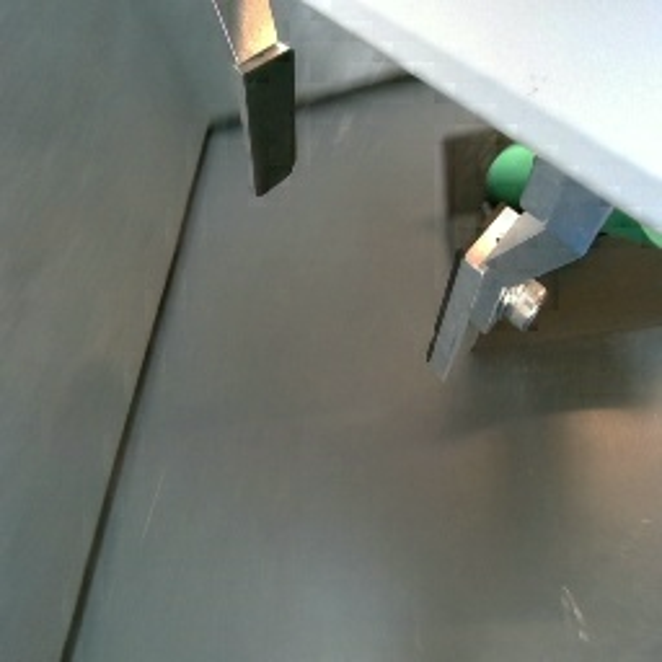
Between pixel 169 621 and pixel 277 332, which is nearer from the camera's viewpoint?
pixel 169 621

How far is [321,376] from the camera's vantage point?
0.795ft

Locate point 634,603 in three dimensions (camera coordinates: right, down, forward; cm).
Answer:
(12.5, 8.1, 16.1)

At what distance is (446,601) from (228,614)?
0.330 ft

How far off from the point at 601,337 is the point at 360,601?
0.16 meters

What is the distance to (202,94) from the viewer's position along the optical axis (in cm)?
39.2

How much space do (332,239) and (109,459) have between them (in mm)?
179

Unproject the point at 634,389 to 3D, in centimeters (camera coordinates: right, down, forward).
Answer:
(15.5, 2.1, 19.9)

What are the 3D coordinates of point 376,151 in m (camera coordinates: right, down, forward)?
(0.043, -0.112, 0.330)

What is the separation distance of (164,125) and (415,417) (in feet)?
0.96

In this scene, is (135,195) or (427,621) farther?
(135,195)

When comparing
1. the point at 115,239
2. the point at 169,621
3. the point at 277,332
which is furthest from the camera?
the point at 115,239

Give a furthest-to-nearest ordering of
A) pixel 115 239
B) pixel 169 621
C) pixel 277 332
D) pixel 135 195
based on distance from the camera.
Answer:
1. pixel 135 195
2. pixel 115 239
3. pixel 277 332
4. pixel 169 621

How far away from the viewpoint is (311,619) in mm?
183

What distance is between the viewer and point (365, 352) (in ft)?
0.80

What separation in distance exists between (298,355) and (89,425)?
0.415ft

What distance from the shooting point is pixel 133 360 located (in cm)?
26.5

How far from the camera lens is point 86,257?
0.27 meters

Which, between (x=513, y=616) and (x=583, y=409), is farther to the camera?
(x=583, y=409)

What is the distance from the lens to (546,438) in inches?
7.78

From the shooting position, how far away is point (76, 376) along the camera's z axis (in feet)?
0.79

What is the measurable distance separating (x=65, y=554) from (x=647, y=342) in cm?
31.2

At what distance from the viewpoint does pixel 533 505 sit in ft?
0.61
